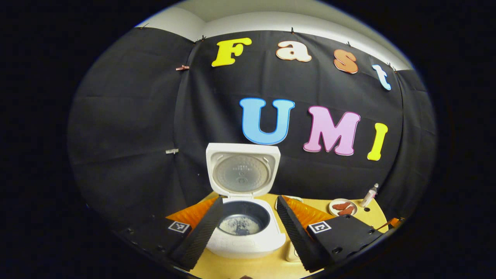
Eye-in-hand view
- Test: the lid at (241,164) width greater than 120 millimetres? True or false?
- True.
